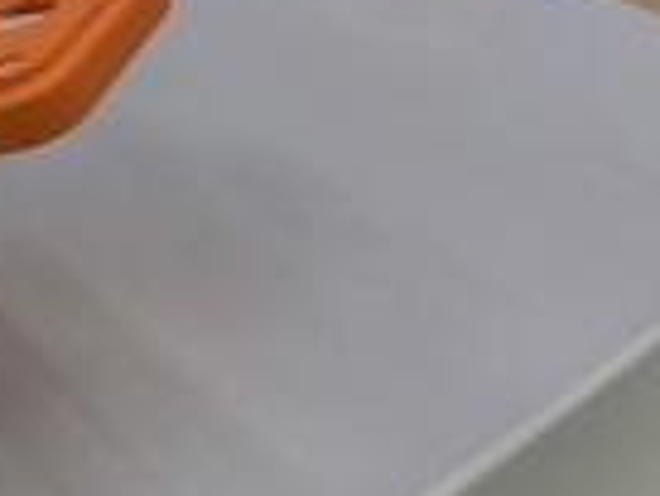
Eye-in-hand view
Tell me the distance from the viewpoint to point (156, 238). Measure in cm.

approx. 35.0 cm

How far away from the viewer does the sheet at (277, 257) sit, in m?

approx. 0.341 m

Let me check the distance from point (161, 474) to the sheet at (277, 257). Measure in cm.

approx. 9.6 cm

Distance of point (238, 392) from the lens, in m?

approx. 0.290 m

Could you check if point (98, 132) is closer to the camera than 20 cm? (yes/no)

no

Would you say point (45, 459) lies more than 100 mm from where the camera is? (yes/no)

yes

